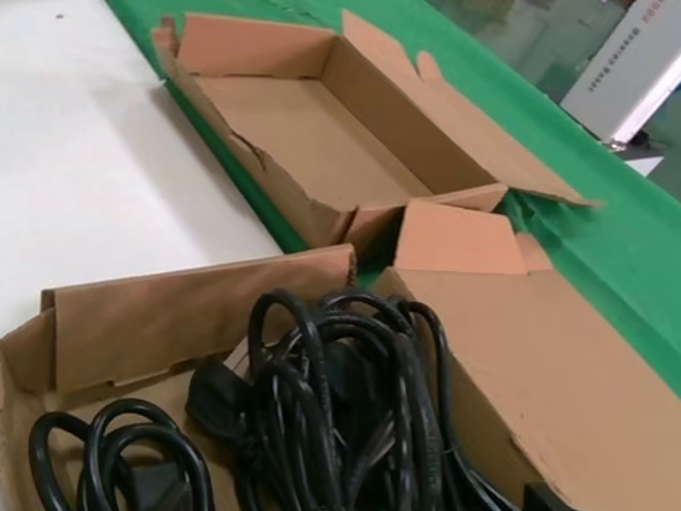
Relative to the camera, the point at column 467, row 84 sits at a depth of 79.4 centimetres.
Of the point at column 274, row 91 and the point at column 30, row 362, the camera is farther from the point at column 274, row 91.
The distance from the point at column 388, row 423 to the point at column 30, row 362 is 15.7 centimetres.
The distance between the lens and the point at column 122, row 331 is 25.9 centimetres.
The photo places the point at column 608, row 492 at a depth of 31.4 centimetres.
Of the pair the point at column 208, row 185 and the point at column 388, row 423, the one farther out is the point at column 208, row 185.
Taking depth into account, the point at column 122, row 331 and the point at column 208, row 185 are 18.1 centimetres apart.
